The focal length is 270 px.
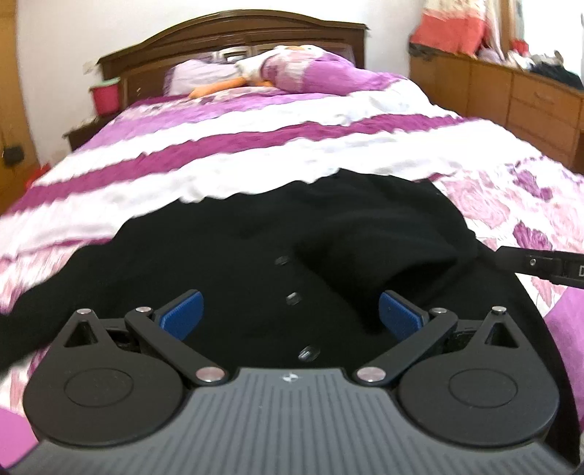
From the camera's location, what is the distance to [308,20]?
163.9 cm

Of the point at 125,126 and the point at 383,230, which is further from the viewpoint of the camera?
the point at 125,126

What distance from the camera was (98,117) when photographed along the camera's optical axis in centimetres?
148.9

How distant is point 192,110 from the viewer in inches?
41.11

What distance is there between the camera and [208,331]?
0.201 meters

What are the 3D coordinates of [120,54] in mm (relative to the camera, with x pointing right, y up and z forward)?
(-1282, 1301, 1425)

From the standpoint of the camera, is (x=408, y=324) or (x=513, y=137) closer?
(x=408, y=324)

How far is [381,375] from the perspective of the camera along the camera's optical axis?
0.058m

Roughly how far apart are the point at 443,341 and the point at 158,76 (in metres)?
2.112

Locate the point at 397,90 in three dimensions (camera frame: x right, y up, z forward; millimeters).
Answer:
(366, 478, 808)

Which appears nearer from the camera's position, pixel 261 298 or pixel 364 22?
pixel 261 298

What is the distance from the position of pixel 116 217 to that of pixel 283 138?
14.34 inches

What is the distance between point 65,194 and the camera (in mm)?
483

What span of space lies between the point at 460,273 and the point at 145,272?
1.060 feet

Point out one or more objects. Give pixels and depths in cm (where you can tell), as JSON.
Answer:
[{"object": "black buttoned cardigan", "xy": [226, 263], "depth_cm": 26.7}, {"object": "soft toy", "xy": [292, 65], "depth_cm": 99.9}, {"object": "dresser", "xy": [529, 98]}]

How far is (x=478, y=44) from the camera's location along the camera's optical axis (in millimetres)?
1295

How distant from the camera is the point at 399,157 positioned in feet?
1.407

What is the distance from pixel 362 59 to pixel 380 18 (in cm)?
46.4
